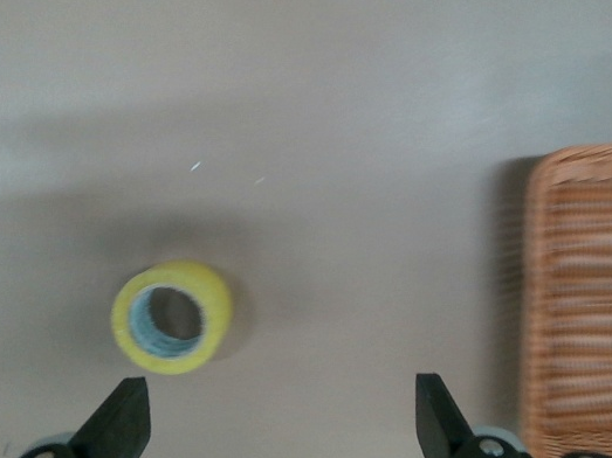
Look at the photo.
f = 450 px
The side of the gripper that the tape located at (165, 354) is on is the left.
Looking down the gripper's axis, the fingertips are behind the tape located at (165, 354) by 25.9cm.
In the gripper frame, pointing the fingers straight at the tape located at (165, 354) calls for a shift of 12.8cm to the left and 10.0cm down.
